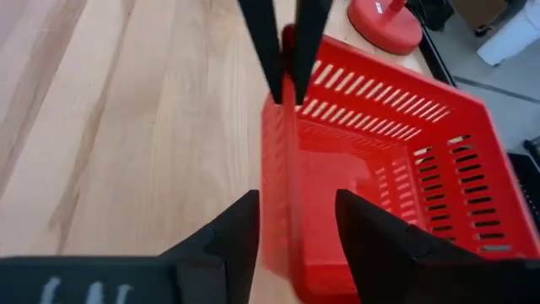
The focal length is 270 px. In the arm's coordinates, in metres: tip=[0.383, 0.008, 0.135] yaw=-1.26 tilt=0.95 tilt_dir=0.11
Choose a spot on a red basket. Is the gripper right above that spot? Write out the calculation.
Red basket: at (386, 138)
Going straight down, the gripper lands at: (236, 265)
Gap right in the picture ≈ 0.100 m
Gap up in the picture ≈ 0.086 m
Picture right, in the arm's axes = (cos(yaw), sin(yaw)) = (cos(-1.26), sin(-1.26)) = (0.306, -0.952)
Picture up, in the arm's axes = (-sin(yaw), cos(yaw)) = (0.952, 0.306)
Move = gap right × picture right + gap up × picture up = 0.100 × (0.306, -0.952) + 0.086 × (0.952, 0.306) = (0.112, -0.069) m
Target = tip + move = (0.383, 0.008) + (0.112, -0.069) = (0.495, -0.061) m
Length of the move = √(0.112² + (-0.069)²) = 0.132 m
Lined up (within 0.02 m)? 0.132 ≥ 0.02, so no
